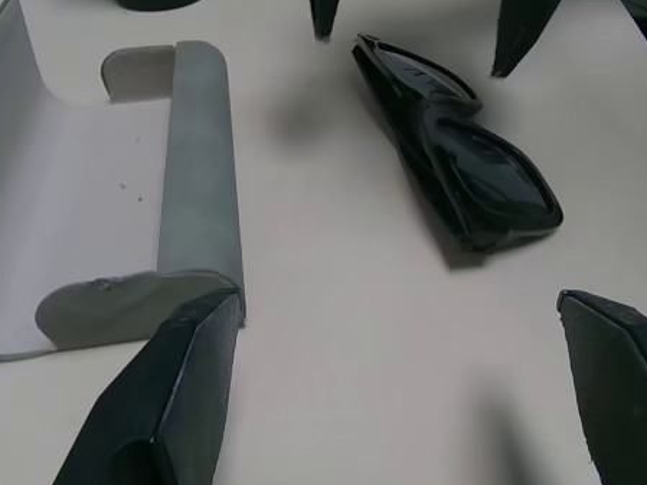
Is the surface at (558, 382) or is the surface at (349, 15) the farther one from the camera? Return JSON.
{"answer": "surface at (349, 15)"}
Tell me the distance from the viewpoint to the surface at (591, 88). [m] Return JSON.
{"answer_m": 0.272}
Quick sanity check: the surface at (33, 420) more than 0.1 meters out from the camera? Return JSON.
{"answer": true}
